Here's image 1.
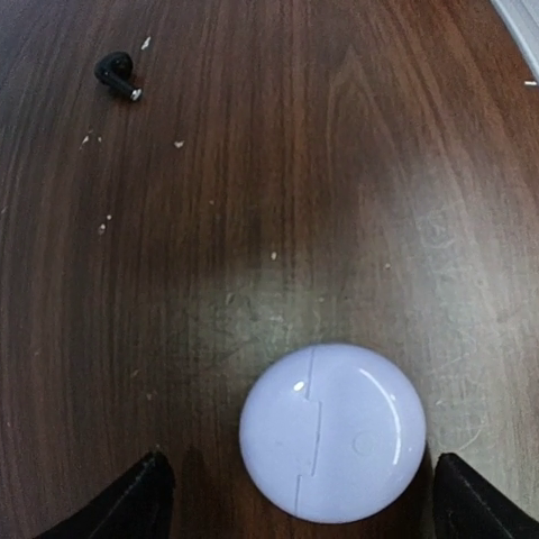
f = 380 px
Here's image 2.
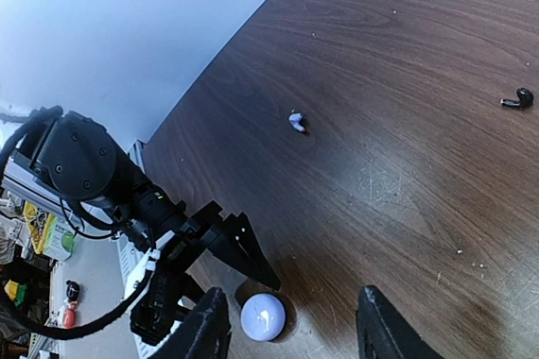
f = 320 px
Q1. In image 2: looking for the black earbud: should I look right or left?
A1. Right.

